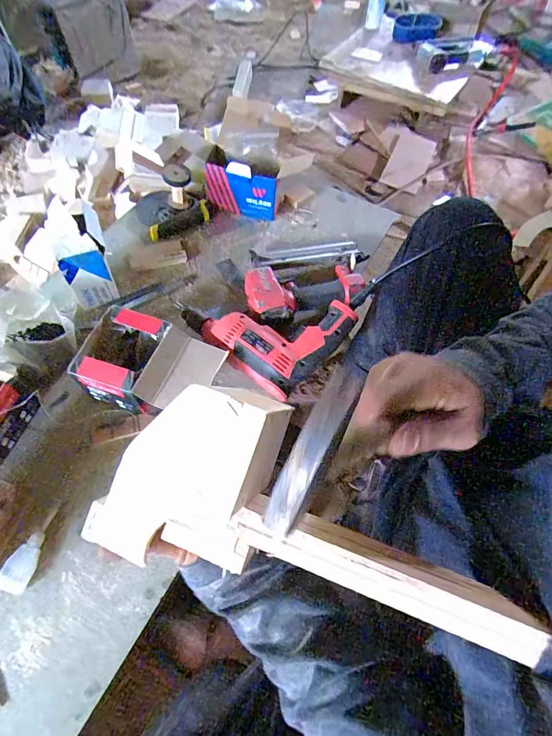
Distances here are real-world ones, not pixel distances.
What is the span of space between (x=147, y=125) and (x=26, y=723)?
1.229 metres

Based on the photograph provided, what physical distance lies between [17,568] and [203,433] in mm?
399

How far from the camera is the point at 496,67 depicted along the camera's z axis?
4.276 ft

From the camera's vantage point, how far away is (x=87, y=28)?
1.311 meters

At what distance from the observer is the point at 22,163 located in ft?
3.884

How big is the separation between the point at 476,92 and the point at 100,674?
1765 mm

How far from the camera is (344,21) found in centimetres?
153.9

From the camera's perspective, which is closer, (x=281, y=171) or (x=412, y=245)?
(x=412, y=245)

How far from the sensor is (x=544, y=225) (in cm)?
68.3

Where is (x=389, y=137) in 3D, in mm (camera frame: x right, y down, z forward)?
(350, -715, 1199)

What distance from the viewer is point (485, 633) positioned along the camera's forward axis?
8.01 inches

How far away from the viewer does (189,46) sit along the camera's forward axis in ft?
4.890

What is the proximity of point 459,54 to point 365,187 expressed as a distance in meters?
0.484

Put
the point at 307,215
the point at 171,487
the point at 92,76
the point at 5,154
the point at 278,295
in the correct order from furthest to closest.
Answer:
the point at 92,76 > the point at 5,154 > the point at 307,215 > the point at 278,295 > the point at 171,487

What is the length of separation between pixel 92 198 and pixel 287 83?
2.897 ft

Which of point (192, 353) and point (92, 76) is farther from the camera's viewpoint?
point (92, 76)

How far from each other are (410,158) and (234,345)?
94.1 cm

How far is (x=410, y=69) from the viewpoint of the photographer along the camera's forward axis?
114.6 cm

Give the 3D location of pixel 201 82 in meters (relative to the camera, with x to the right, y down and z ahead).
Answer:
(-0.266, -1.021, 1.384)

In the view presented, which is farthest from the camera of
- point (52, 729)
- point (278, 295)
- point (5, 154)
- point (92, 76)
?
point (92, 76)

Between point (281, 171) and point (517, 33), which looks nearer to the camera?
point (281, 171)

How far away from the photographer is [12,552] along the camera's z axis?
45.4 centimetres

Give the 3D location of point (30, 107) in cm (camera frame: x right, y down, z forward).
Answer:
(-74.8, -79.3, 117.9)
